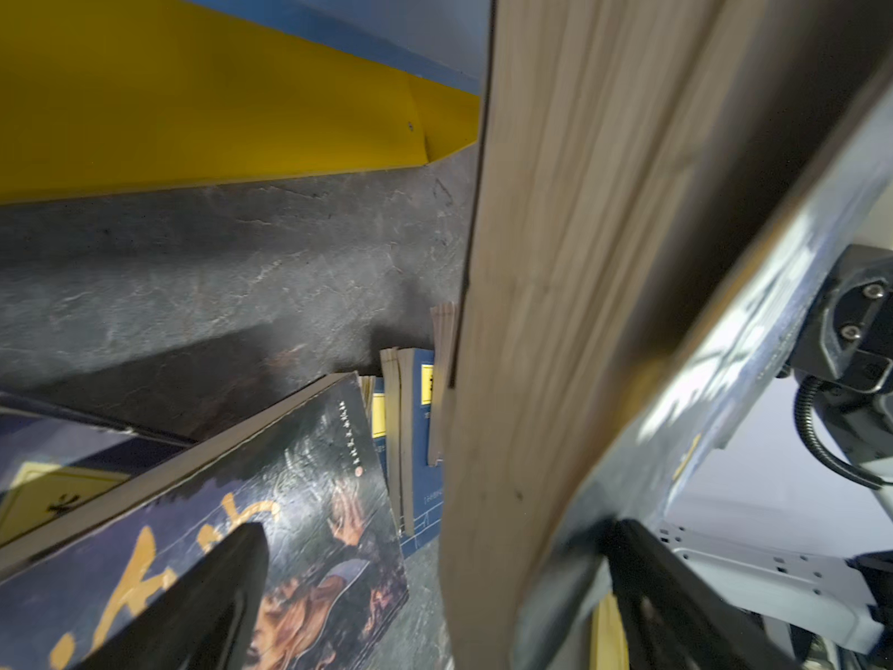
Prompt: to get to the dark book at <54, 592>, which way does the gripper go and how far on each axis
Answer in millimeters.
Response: Left: 104 millimetres, down: 19 millimetres and forward: 3 millimetres

